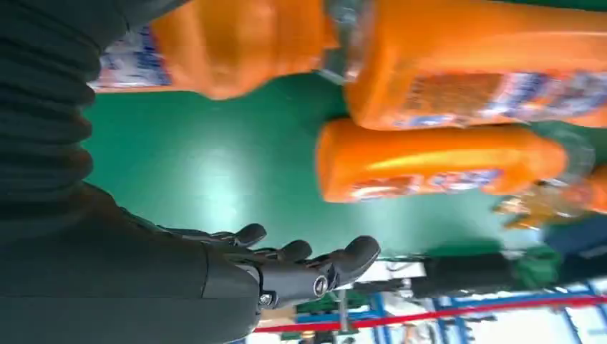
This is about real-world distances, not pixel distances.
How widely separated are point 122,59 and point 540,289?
9.721 feet

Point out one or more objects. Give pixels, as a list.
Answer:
- bottles (444, 161)

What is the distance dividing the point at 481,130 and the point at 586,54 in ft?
0.370

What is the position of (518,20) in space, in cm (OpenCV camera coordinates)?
(12.4, -8.8, 17.6)

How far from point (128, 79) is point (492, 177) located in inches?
12.99

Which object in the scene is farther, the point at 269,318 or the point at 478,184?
the point at 269,318

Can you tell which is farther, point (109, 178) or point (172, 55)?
point (109, 178)

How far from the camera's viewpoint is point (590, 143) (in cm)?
37.5

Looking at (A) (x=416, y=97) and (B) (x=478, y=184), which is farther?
(B) (x=478, y=184)

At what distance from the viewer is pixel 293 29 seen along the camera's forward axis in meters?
0.160

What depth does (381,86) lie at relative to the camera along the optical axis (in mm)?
182

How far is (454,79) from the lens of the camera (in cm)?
18.4

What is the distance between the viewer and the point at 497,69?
0.183m

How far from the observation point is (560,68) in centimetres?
19.0

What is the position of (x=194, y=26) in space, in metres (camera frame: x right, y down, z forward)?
(-0.050, -0.068, 0.141)

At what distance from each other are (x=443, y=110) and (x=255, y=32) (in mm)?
131

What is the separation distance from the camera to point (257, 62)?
0.163 meters

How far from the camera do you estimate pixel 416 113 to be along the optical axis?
0.665ft
